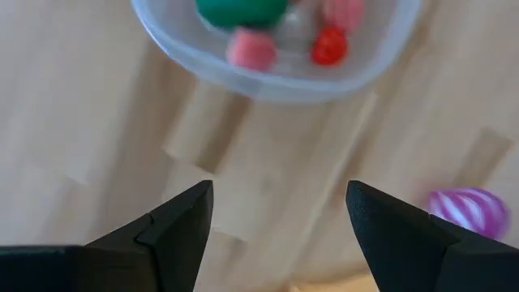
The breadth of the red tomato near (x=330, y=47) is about 2.3 cm.
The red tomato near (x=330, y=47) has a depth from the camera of 18.0 cm.
